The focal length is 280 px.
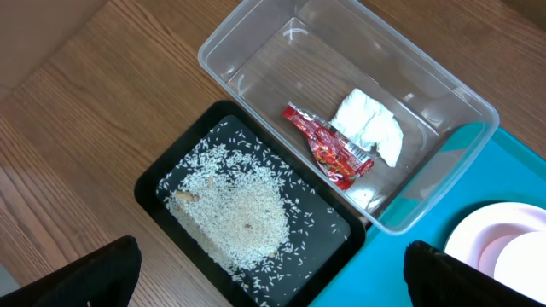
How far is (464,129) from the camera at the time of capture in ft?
1.144

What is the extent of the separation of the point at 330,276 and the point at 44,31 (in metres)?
0.570

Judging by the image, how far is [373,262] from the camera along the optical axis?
377 mm

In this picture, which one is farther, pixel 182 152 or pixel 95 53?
pixel 95 53

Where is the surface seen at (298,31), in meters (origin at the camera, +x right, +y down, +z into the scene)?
(0.038, -0.195, 0.436)

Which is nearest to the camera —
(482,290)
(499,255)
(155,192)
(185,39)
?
(482,290)

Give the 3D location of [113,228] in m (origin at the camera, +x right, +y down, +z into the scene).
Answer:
(-0.239, 0.110, 0.409)

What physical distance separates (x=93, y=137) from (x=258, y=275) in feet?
1.088

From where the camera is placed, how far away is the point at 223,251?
39.0cm

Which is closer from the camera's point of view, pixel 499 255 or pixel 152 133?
pixel 499 255

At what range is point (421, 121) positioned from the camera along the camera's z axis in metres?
0.401

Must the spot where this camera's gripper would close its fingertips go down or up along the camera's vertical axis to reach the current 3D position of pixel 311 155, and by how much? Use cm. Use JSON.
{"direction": "up", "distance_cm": 3.2}

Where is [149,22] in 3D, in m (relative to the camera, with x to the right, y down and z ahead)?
(-0.208, -0.221, 0.459)

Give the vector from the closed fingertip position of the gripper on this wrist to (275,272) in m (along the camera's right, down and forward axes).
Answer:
(0.003, 0.130, 0.288)

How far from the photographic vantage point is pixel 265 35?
1.373 feet

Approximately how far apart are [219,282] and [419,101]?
37.1cm

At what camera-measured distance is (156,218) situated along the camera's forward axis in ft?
1.304

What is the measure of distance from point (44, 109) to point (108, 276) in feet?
1.657

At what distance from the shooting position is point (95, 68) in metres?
0.452

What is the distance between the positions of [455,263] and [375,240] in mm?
333

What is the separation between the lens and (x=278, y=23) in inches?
16.63

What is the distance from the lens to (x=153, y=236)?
40.4 cm

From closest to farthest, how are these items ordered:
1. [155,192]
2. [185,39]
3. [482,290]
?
[482,290]
[155,192]
[185,39]

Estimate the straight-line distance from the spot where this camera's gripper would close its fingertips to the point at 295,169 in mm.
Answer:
307

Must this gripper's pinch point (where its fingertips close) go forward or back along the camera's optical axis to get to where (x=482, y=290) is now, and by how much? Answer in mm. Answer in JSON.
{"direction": "back", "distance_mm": 33}

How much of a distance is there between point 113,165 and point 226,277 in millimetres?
242
